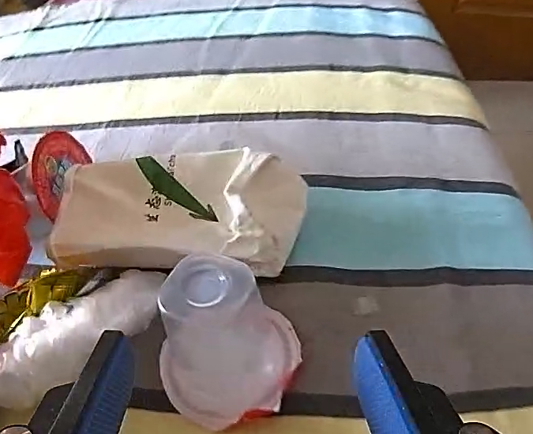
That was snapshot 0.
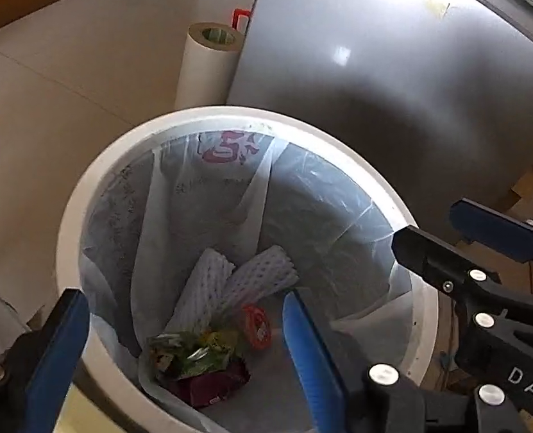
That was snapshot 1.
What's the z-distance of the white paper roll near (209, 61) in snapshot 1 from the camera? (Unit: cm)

Approx. 76.6 cm

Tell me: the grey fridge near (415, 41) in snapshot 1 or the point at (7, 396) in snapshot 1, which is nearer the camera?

The point at (7, 396) in snapshot 1

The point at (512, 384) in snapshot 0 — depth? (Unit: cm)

Approx. 14.5 cm

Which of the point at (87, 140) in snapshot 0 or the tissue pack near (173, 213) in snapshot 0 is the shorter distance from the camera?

The tissue pack near (173, 213) in snapshot 0

